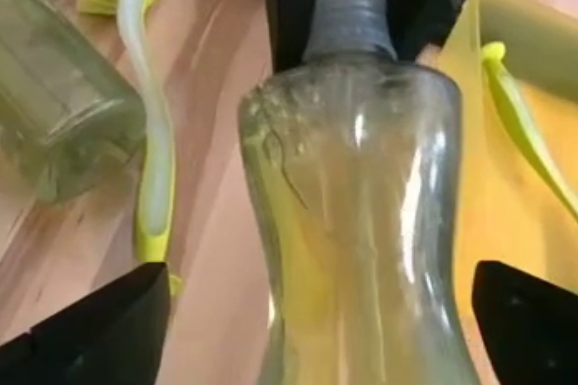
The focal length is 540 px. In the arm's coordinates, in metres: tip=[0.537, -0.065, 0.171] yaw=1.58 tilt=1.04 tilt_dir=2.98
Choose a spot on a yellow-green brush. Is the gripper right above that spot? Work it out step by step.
Yellow-green brush: at (570, 206)
Going straight down, the gripper lands at: (306, 310)
Offset right in the image ≈ 0.243 m
Offset up in the image ≈ 0.167 m
Image right, in the arm's axes = (cos(yaw), sin(yaw)) = (cos(1.58), sin(1.58)) = (-0.009, 1.000)
Image up, in the arm's axes = (-sin(yaw), cos(yaw)) = (-1.000, -0.009)
Move = offset right × image right + offset up × image up = 0.243 × (-0.009, 1.000) + 0.167 × (-1.000, -0.009) = (-0.169, 0.241) m
Target = tip + move = (0.537, -0.065) + (-0.169, 0.241) = (0.368, 0.176) m
Distance to move = √((-0.169)² + 0.241²) = 0.294 m
Lined up (within 0.02 m)? 0.294 ≥ 0.02, so no
